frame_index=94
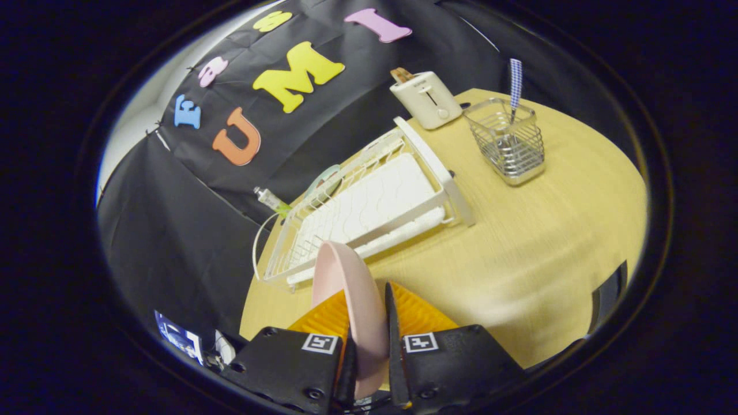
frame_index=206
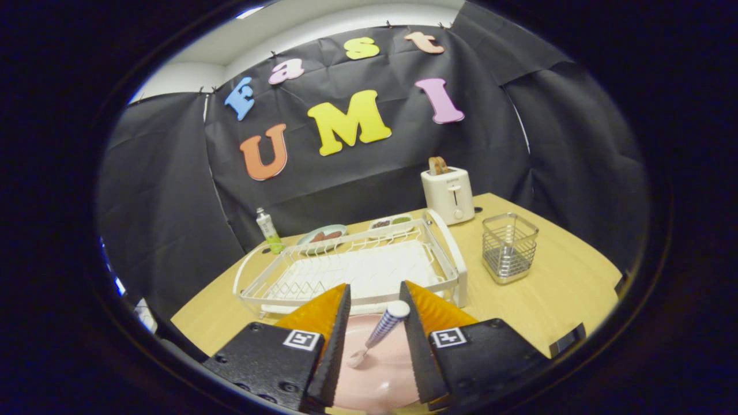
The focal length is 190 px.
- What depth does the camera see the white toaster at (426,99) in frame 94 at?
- About 349 millimeters
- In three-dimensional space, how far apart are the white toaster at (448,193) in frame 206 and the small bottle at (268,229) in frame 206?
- About 626 millimeters
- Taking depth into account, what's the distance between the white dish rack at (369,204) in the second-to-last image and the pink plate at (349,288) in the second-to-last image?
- About 286 millimeters
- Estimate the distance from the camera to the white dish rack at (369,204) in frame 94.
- About 382 millimeters
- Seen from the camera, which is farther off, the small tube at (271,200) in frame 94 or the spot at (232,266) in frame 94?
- The spot at (232,266) in frame 94
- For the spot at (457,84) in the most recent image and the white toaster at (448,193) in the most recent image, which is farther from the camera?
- The spot at (457,84) in the most recent image
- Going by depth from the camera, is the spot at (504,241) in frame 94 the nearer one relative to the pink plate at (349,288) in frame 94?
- No
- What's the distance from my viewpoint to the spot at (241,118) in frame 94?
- About 594 millimeters
